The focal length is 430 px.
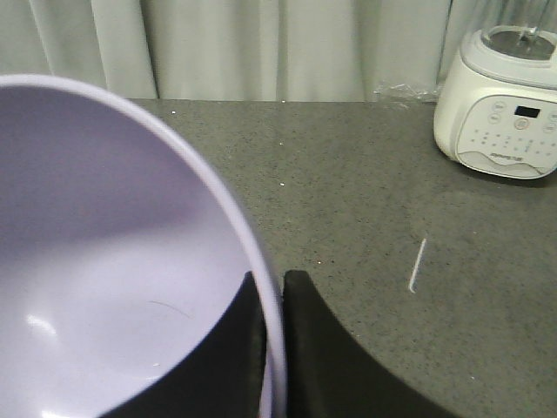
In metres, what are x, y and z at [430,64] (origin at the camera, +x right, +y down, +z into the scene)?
(0.292, -0.251, 0.838)

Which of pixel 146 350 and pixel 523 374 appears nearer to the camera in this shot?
pixel 146 350

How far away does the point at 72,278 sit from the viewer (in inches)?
6.39

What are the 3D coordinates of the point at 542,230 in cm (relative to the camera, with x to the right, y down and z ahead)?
(36.7, 5.1, 60.7)

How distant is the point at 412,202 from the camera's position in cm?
64.7

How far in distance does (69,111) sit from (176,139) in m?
0.04

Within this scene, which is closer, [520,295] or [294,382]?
[294,382]

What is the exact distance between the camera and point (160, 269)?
15.7 centimetres

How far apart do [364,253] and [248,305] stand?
491 millimetres

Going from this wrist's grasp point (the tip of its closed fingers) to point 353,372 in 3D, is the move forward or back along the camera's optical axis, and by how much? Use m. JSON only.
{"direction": "back", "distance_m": 0.049}

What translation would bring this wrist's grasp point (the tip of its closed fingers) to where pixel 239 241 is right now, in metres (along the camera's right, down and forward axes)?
(-0.012, -0.015, 0.016)

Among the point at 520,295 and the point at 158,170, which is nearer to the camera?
the point at 158,170

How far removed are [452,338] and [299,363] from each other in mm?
460

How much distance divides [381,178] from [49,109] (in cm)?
61.0

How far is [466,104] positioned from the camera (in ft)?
2.08

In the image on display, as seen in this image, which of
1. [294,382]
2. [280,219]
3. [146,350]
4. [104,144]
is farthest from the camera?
[280,219]

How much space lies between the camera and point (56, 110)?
12.6 centimetres

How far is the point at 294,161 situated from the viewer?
0.72 meters

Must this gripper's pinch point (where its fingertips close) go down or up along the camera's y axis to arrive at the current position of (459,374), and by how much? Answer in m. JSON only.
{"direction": "down", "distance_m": 0.155}

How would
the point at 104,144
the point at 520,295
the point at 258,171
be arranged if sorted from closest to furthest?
the point at 104,144 < the point at 520,295 < the point at 258,171

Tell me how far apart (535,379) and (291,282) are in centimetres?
45.8

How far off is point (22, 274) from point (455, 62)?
0.67 metres

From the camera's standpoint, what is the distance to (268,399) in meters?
0.11

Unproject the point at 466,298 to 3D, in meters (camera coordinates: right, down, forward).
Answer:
(0.224, 0.125, 0.520)

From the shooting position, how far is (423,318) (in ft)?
1.63

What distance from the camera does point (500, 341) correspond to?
0.48 metres

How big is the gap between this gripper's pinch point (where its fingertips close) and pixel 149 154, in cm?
6.2
